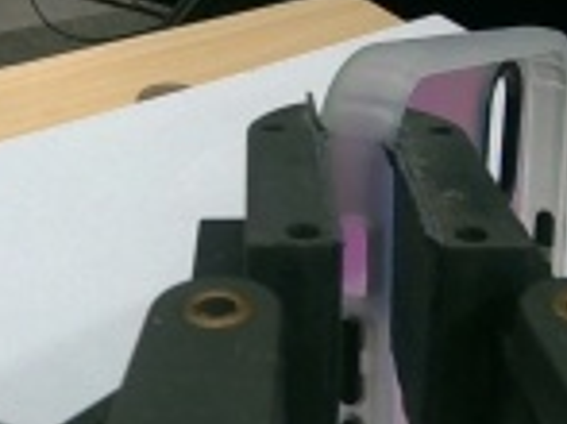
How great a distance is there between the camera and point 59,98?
513 mm

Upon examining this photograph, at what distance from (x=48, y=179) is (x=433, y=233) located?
0.367 metres

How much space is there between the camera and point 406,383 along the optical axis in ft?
0.300

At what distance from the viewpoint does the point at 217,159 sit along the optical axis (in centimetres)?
45.5

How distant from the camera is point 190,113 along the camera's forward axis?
0.485 meters

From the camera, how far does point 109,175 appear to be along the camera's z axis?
43.1cm

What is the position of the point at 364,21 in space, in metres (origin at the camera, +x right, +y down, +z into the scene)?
(0.065, -0.153, 0.658)

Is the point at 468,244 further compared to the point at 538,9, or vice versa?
the point at 538,9

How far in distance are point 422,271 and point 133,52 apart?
0.512 meters

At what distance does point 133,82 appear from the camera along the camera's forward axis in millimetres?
539

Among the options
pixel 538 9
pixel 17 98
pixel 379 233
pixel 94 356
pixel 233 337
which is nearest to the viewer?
pixel 233 337

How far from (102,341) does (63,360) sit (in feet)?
0.057

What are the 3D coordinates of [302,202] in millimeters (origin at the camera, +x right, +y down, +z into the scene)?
(2, -1, 89)

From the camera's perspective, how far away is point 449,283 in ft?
0.259

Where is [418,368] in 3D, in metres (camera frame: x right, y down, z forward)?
(0.013, 0.015, 0.086)

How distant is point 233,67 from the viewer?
576 millimetres

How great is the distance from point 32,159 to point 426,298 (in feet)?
1.236

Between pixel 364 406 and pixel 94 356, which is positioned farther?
pixel 94 356

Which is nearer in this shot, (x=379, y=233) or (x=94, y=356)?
(x=379, y=233)

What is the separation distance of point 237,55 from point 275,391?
1.758ft

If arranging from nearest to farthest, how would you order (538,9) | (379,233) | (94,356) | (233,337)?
1. (233,337)
2. (379,233)
3. (94,356)
4. (538,9)

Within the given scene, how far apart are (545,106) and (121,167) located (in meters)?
0.322

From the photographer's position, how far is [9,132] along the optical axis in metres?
0.479
